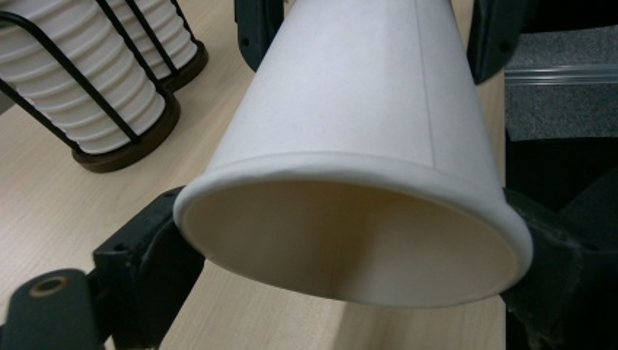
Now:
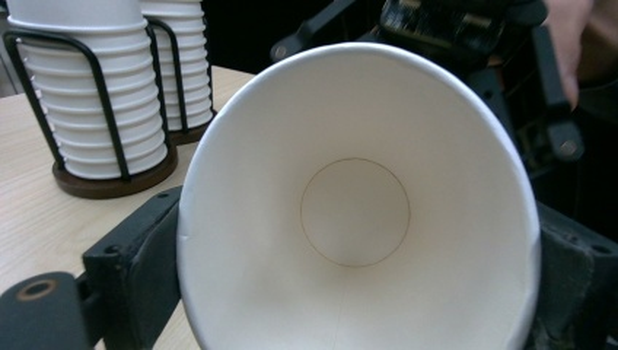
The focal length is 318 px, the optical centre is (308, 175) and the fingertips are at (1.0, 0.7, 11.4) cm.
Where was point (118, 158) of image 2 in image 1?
[118, 123]
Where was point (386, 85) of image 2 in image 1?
out of view
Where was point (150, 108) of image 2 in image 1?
[123, 61]
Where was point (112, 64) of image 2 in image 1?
[56, 26]
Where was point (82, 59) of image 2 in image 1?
[21, 31]
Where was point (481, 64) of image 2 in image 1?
out of view
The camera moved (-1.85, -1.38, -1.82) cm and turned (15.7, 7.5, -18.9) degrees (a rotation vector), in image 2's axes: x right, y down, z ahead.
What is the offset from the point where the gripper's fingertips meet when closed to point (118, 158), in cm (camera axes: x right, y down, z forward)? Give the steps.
Same point in image 1: (118, 123)
Lens distortion: small
Corrected for the turn = (118, 123) rotated by (-15.7, -7.5, 18.9) degrees = (80, 140)
Parallax in x = 80 - 118 = -38 px
Pixels from centre = 80 - 308 = -228 px
Depth = (focal length * move right - pixels from centre * move ahead) / parallax = (318 * (-1.85) - (-228) * (-1.82)) / (-38) = (-588.3 - 414.96) / (-38) = -1003.26 / (-38) = 26.4 cm
Right of the camera: about -16.0 cm
Down from the camera: about -1.4 cm
Offset = (right, down, depth) - fingertips = (-16.0, -1.4, 26.4) - (1.0, 0.7, 11.4) = (-17.0, -2.1, 15.0) cm
Would closing now pinch that exact spot? no
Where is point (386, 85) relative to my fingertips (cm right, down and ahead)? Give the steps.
Same point in image 1: out of view, so can't triangulate
Depth by eye: about 7.9 cm
Right of the camera = (x - centre x) * depth / focal length = (386 - 308) * 7.9 / 318 = 1.9 cm
Down from the camera = (y - centre y) * depth / focal length = (85 - 175) * 7.9 / 318 = -2.2 cm
Offset = (right, down, depth) - fingertips = (1.9, -2.2, 7.9) - (1.0, 0.7, 11.4) = (0.9, -2.9, -3.5) cm
Would closing now pinch that exact spot? no
